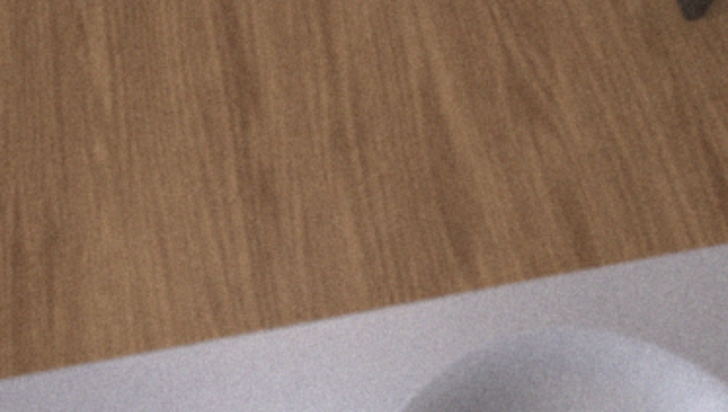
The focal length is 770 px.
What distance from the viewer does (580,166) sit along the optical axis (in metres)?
1.404

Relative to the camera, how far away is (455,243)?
1.343 meters

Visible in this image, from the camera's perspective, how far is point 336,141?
1.421m

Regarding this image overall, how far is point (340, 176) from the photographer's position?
1.392m

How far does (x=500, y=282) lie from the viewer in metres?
1.315
